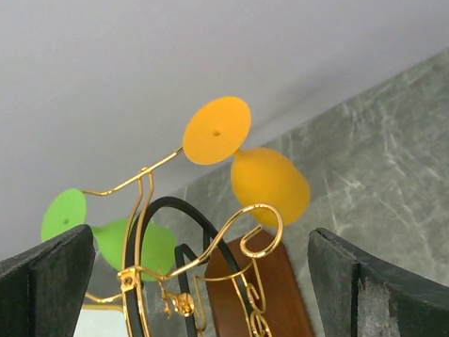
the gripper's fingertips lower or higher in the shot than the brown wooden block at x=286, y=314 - higher
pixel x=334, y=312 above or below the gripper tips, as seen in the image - below
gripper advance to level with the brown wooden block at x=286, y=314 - 103 mm
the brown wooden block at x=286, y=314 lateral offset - right by 99 mm
